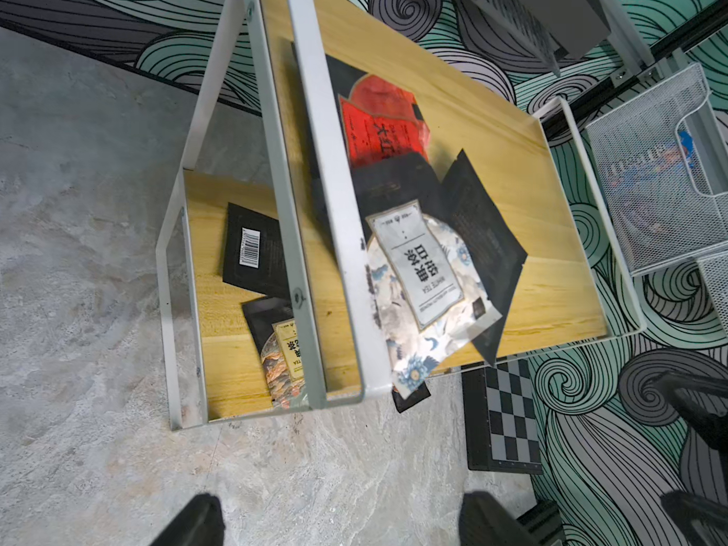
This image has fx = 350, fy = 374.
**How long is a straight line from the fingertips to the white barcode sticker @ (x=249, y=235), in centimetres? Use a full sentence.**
The white barcode sticker @ (x=249, y=235) sits 26.2 cm from the gripper's fingertips.

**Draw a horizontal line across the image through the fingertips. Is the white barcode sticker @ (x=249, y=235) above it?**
Yes.

